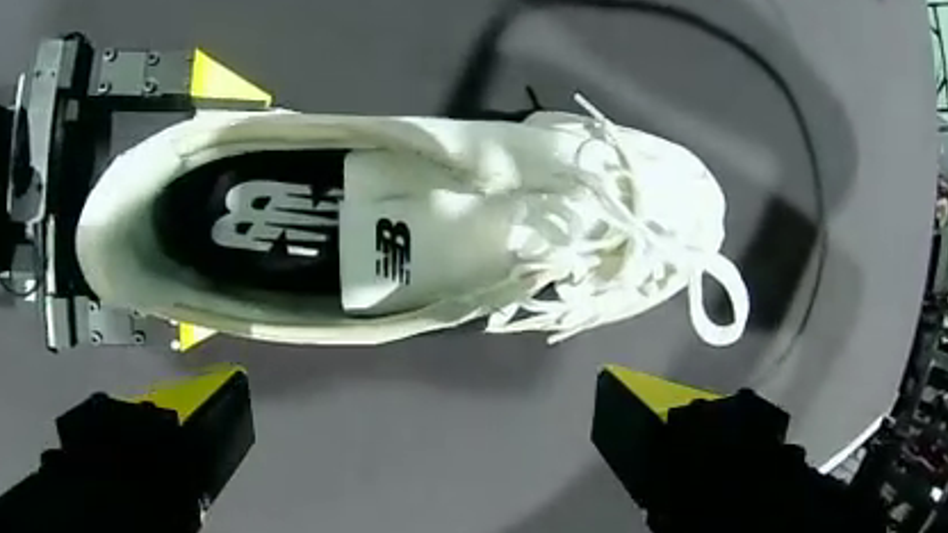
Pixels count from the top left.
If this photo were flipped top-to-bottom, on which side would the white sneaker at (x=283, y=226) appear, right or left? Left
Compared with panning right, does panning the camera left carry more or less chance of the white sneaker blocking the middle of the view? More
